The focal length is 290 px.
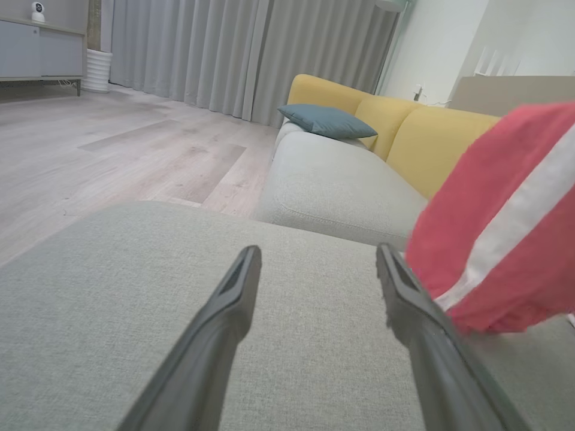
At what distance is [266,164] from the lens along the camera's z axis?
214.2 cm

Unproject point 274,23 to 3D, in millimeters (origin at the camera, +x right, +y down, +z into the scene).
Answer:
(-146, -2137, 3330)

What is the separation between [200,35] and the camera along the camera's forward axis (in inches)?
133.24

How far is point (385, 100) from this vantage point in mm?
2064

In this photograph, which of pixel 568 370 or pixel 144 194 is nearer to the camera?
pixel 568 370

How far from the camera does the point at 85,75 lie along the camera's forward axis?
2.633 m

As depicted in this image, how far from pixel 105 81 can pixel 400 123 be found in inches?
110.56

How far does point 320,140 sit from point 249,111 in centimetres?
247.5

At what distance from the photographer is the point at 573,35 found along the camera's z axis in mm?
1200

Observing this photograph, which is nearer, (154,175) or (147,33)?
(154,175)

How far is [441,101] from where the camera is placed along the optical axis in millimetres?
1809

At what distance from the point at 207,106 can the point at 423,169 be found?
3.117 metres

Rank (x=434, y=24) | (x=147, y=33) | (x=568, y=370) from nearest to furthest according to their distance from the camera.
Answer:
(x=568, y=370) → (x=434, y=24) → (x=147, y=33)

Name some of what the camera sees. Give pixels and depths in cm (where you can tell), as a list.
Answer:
- blue pillow (325,120): 170.9 cm
- garment (508,227)

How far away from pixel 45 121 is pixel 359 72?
119.84 inches

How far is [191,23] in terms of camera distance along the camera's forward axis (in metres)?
3.339

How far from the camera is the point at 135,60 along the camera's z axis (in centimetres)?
350.2

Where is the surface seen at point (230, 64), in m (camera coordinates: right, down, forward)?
(-0.642, -1.728, 3.478)
